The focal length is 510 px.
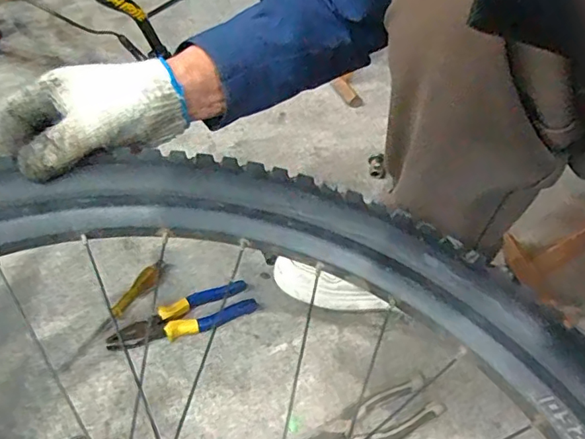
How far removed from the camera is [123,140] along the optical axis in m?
0.375

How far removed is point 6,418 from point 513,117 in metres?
0.577

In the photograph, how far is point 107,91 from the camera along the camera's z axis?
14.61 inches

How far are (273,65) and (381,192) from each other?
0.487 metres

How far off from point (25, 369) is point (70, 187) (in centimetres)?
34.9

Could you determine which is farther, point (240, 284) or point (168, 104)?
point (240, 284)

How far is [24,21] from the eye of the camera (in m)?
1.246

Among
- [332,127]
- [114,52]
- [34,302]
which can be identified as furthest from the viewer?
[114,52]

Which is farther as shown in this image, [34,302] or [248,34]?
[34,302]

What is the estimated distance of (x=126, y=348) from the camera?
24.24 inches

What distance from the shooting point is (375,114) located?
3.458 ft

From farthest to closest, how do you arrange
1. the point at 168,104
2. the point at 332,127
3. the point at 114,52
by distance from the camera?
1. the point at 114,52
2. the point at 332,127
3. the point at 168,104

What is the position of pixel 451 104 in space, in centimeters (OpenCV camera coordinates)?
(10.2, -7.4, 33.7)

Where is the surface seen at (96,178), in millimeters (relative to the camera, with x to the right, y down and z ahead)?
(-143, -30, 366)

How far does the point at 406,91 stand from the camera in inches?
14.10

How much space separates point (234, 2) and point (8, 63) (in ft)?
2.035

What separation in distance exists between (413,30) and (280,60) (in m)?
0.139

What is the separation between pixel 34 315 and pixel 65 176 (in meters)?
0.375

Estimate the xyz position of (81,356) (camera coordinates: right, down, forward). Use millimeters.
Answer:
(-256, 167, 609)

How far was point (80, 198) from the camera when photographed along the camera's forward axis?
1.171 ft

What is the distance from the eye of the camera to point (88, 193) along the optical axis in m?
0.360

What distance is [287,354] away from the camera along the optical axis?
0.639 m

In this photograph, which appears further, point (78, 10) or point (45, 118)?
point (78, 10)
